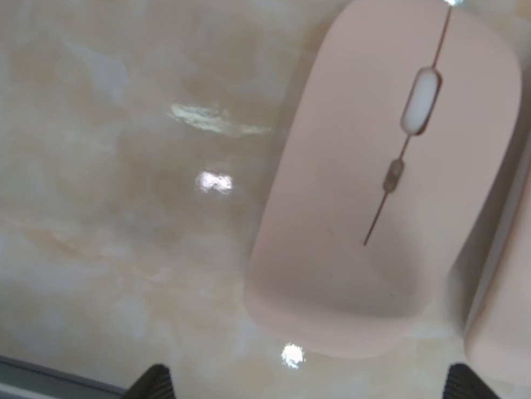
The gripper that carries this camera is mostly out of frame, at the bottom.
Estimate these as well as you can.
How should the TCP move vertically in its camera image, up or down, to point straight at the end pink mouse at [386, 178]? Use a full sentence.
Aiming the end effector at the end pink mouse at [386, 178] requires, in the camera image, a move up.

Does the end pink mouse at [386, 178] lie left or right of the jaws? Use a full sentence.
The end pink mouse at [386, 178] lies to the gripper's right.

If we only count the gripper's forward direction, how far is the end pink mouse at [386, 178] from the fingertips? Use a full sentence.
Only counting the approach direction, the end pink mouse at [386, 178] is forward of the fingertip plane by 0.9 inches.

